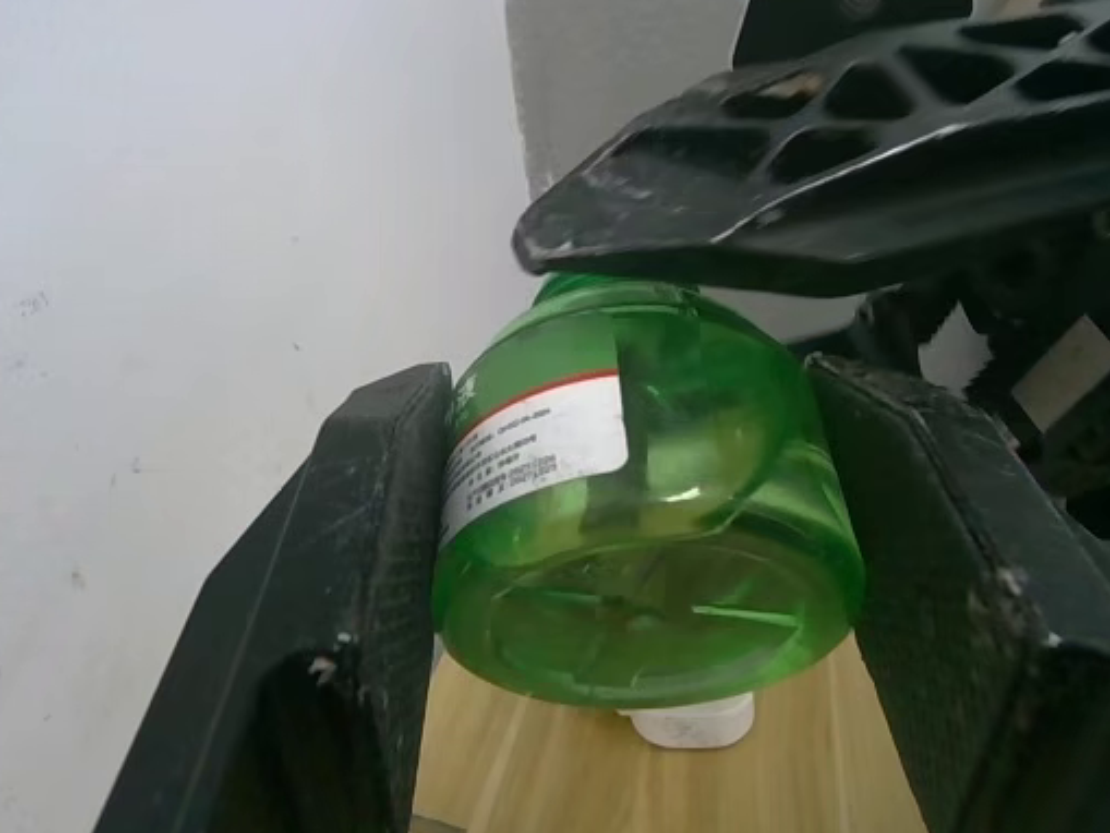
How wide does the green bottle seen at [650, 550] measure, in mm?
I'd say 37 millimetres.

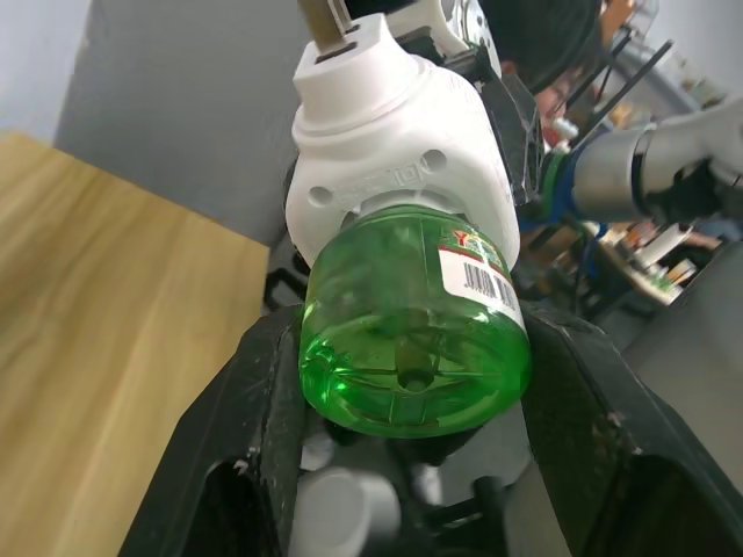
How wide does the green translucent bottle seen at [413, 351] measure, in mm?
I'd say 38 millimetres.

